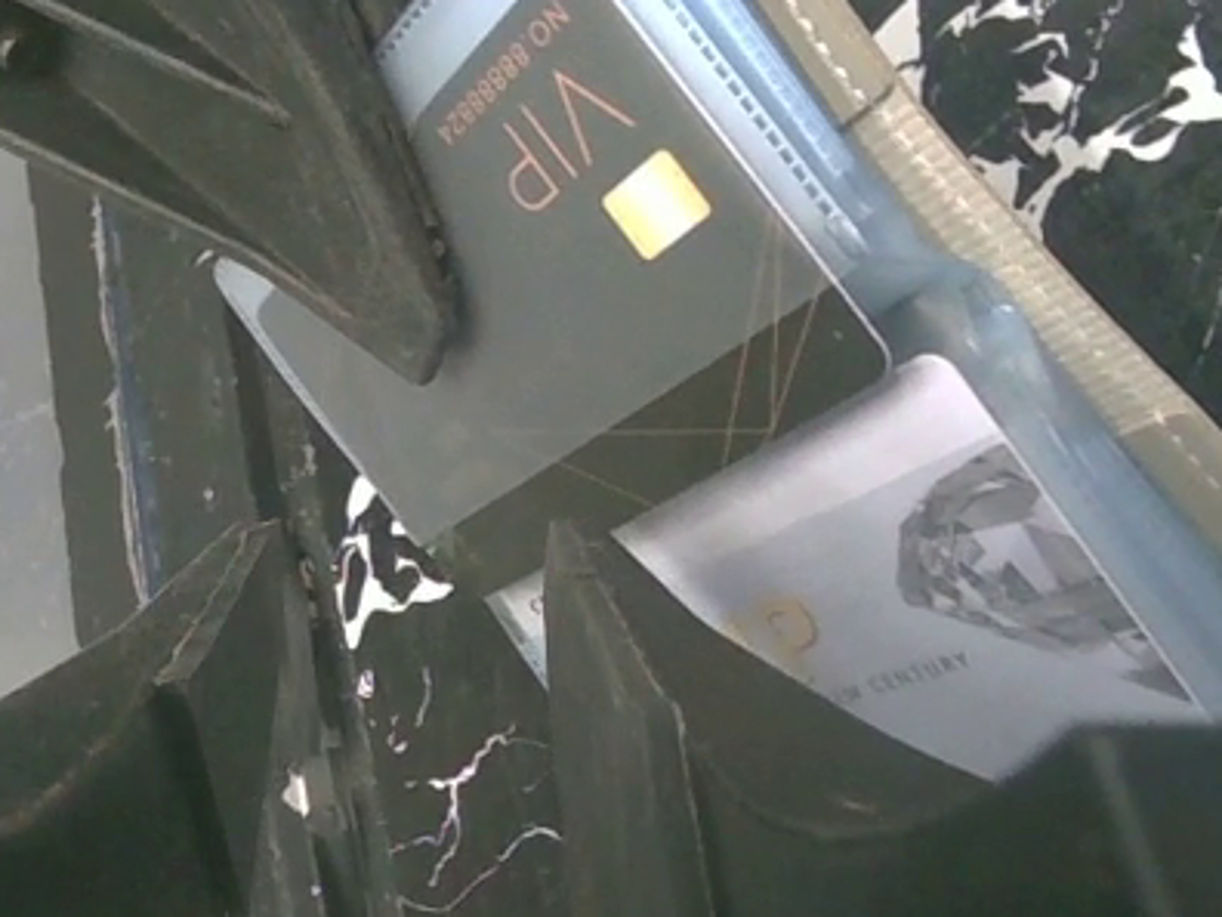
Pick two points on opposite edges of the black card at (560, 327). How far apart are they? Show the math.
Real span ≈ 5.3 cm
Edge pixels: (413, 133), (684, 489)
Apparent span = √((684 - 413)² + (489 - 133)²) = 447 px
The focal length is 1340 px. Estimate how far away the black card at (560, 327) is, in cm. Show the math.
Depth = focal length × real span / apparent span = 1340 × 5.3 / 447 = 15.9 cm
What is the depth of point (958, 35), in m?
0.213
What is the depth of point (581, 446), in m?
0.164
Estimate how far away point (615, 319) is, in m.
0.152
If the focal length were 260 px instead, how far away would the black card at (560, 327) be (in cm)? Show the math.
Depth = focal length × real span / apparent span = 260 × 5.3 / 447 = 3.1 cm
